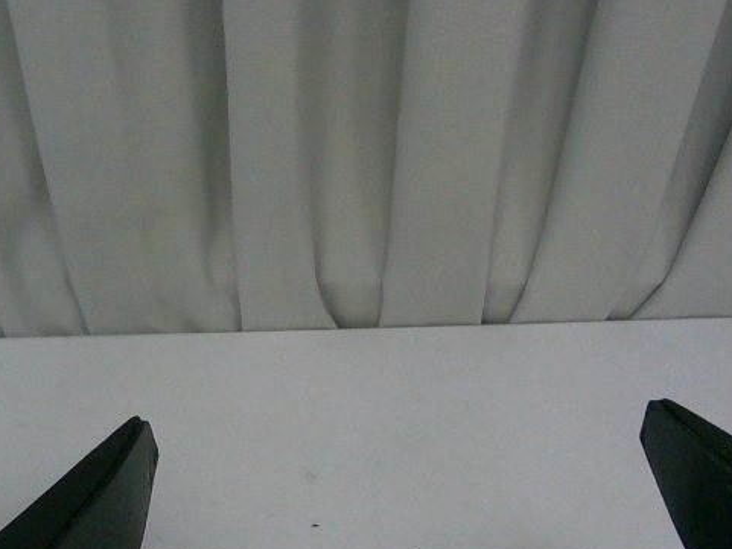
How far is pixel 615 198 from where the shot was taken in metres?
0.493

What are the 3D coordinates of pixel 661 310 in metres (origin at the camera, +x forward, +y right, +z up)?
(0.597, 0.281, -0.035)

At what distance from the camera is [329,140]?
1.525ft

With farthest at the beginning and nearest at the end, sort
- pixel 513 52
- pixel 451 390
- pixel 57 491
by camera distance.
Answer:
pixel 451 390
pixel 513 52
pixel 57 491

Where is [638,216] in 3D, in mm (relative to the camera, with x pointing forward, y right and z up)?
(504, 219, 46)

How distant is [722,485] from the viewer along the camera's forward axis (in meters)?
0.081

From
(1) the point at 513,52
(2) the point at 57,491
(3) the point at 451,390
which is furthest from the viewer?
(3) the point at 451,390

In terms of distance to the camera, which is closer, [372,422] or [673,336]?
[372,422]

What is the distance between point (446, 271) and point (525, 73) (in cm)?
17.4

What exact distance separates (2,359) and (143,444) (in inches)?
20.24

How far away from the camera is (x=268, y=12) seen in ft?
1.281

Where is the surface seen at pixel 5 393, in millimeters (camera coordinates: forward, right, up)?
(482, -302, -99)

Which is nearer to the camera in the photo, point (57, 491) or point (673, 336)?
point (57, 491)

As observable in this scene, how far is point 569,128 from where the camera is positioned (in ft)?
1.519

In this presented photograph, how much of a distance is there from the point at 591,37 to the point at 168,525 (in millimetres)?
431

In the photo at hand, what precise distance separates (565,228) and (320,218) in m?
0.202

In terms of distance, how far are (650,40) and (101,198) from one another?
41.0 centimetres

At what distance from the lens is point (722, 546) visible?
8.3 cm

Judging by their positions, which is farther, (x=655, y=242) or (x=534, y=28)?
(x=655, y=242)

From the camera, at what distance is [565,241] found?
0.520m

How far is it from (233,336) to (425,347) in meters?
0.178

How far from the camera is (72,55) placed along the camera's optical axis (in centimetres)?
39.6

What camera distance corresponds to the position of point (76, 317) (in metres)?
0.544
